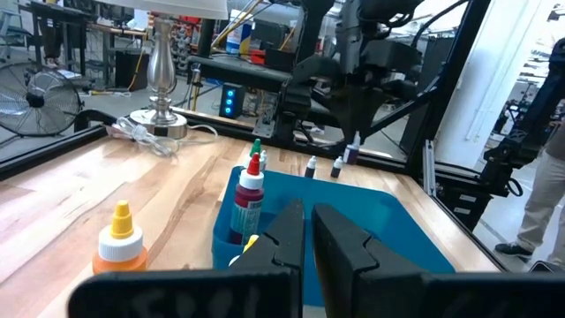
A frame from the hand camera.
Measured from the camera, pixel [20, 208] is 358 millimetres away.
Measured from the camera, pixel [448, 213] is 601 millimetres away.
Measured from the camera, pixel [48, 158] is 473 millimetres away.
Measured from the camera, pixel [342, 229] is 79 millimetres away.
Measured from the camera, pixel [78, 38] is 3347 millimetres away.
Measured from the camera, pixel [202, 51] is 1094 millimetres away.
